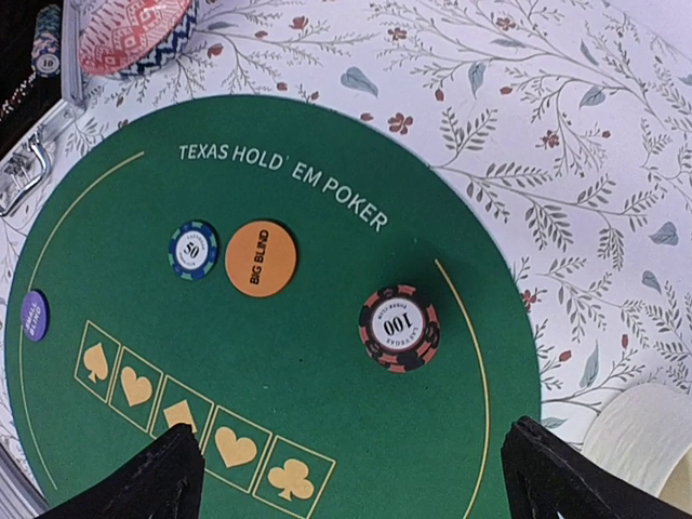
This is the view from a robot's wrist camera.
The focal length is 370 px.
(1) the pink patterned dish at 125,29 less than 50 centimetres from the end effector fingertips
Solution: Yes
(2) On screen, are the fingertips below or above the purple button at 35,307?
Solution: Below
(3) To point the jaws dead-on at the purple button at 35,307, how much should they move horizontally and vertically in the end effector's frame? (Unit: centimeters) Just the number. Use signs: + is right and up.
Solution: -28.9, -6.2
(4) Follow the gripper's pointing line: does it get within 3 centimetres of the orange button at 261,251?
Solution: No
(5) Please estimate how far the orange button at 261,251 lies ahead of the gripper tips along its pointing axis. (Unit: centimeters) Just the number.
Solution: 14.9
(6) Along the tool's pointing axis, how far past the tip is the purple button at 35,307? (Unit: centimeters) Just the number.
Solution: 14.9
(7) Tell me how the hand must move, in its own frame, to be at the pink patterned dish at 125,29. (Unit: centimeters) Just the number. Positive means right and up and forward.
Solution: -20.7, 17.1, 26.0
